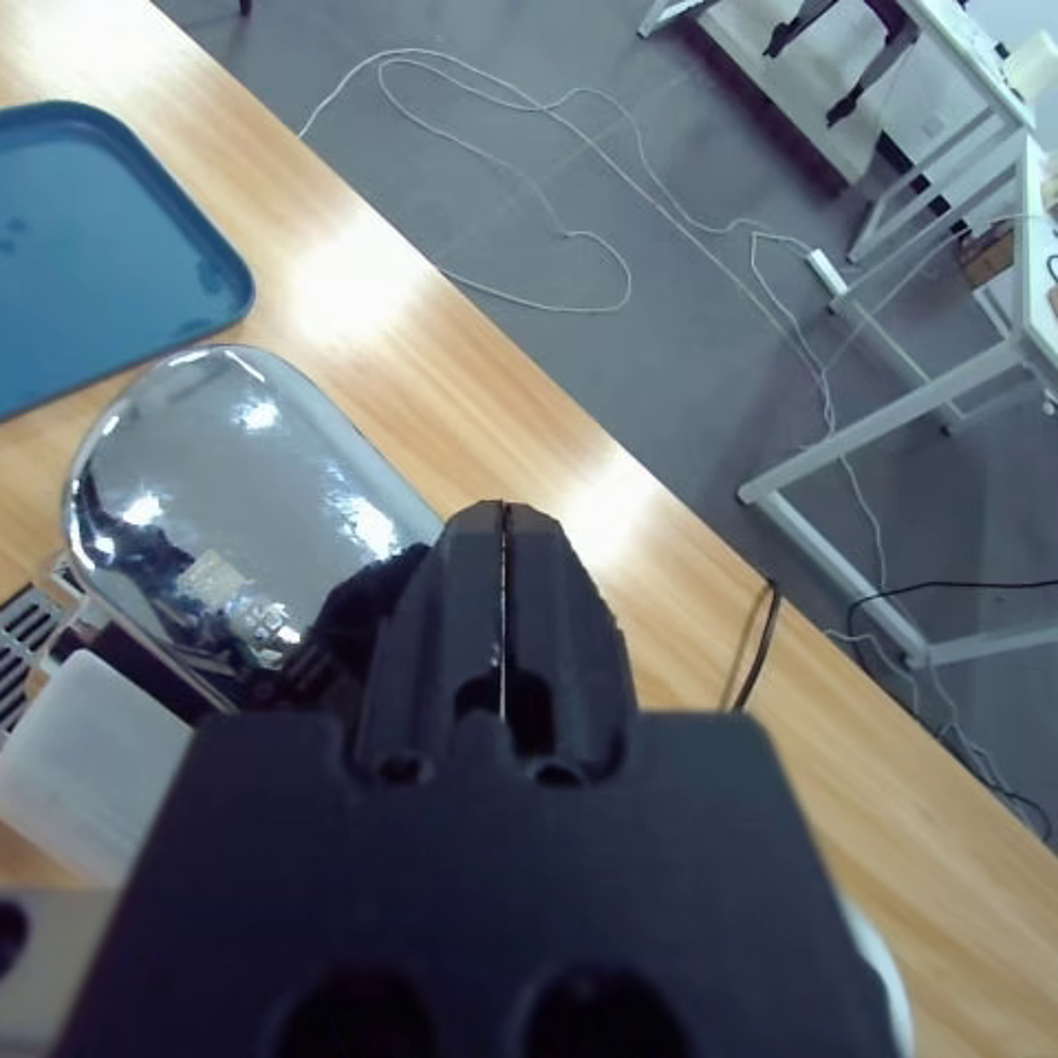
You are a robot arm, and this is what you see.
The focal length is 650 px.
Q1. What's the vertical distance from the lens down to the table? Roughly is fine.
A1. ~333 mm

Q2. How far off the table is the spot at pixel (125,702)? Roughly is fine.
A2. ~213 mm

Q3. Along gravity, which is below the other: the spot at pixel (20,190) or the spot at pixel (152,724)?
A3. the spot at pixel (20,190)

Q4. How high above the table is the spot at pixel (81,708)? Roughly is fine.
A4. ~210 mm

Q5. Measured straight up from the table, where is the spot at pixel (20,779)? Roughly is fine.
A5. ~199 mm

